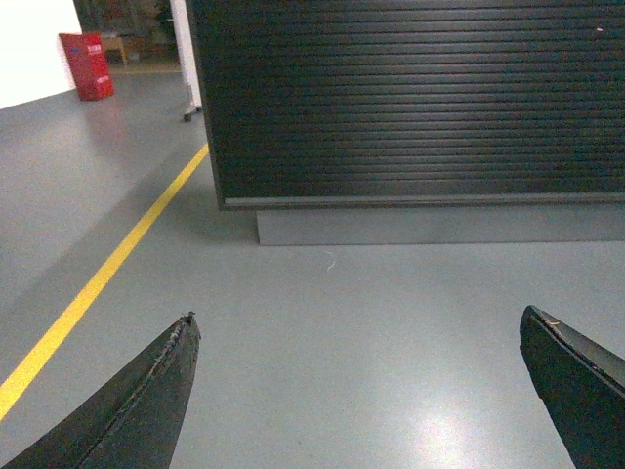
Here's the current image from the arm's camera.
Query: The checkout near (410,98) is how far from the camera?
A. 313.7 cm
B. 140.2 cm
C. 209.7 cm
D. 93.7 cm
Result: D. 93.7 cm
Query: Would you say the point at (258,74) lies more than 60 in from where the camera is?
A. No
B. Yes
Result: A. No
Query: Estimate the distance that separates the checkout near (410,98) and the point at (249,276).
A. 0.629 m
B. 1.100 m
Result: A. 0.629 m
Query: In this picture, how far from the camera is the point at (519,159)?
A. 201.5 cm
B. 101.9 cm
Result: B. 101.9 cm
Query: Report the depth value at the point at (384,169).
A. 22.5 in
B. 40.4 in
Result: B. 40.4 in
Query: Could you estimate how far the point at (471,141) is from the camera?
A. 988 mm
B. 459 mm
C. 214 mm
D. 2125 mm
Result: A. 988 mm
